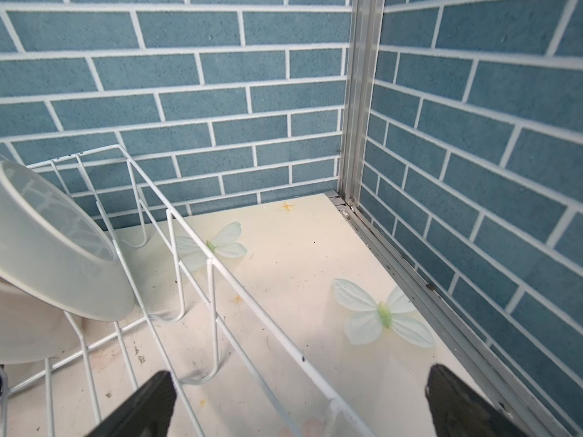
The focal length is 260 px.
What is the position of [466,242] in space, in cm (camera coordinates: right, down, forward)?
(19.9, 2.7, 29.1)

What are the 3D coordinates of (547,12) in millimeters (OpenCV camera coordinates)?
(188, -143, 196)

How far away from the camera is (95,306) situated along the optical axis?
0.201m

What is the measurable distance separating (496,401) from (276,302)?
23.0 centimetres

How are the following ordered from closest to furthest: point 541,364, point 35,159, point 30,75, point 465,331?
point 541,364
point 465,331
point 30,75
point 35,159

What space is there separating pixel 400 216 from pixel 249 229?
0.234m

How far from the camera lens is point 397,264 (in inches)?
15.20

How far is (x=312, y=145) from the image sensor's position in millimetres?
476

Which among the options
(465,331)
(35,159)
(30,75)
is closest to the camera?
(465,331)

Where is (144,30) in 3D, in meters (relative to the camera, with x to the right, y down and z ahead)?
(-0.179, -0.215, 0.336)

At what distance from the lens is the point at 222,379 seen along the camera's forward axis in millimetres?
221

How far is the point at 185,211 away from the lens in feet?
1.522

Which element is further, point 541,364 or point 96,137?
point 96,137

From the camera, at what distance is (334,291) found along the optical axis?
11.70 inches

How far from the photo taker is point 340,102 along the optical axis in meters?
0.453

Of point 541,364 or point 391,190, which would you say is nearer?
point 541,364

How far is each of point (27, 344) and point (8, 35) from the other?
320mm

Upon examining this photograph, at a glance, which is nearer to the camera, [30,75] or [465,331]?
[465,331]

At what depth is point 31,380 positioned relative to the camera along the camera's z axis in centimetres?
22.5

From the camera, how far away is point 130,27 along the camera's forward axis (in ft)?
1.086

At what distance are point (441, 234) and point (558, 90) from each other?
0.564ft

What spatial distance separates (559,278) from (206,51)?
0.449 m

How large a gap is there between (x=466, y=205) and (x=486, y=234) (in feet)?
0.115
